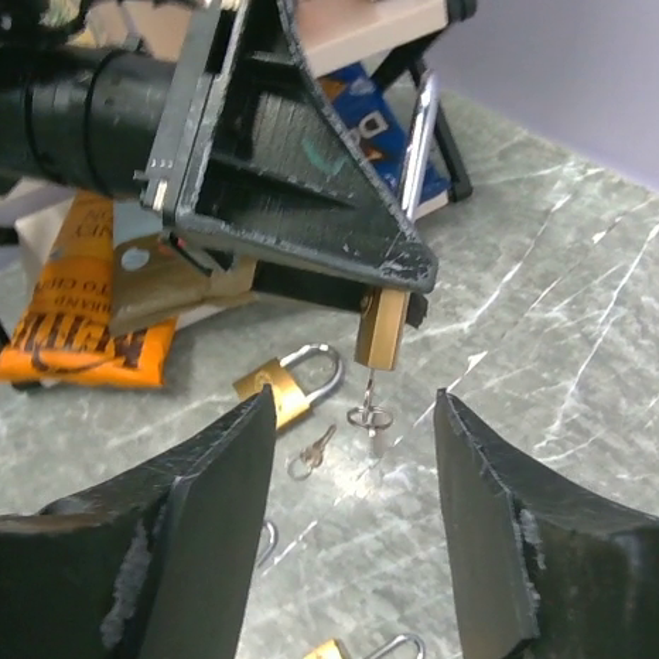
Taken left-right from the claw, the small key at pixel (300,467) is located 5.9 centimeters to the left.
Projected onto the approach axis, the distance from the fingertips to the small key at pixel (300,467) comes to 14.2 centimeters.
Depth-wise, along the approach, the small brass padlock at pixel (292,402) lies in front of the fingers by 19.5 centimeters.
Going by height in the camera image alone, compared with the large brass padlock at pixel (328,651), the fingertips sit higher.
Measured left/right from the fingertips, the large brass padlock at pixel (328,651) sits 2.6 centimeters to the left.
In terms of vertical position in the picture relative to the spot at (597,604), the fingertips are further up.
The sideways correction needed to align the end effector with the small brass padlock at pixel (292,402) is 6.9 centimeters to the left.
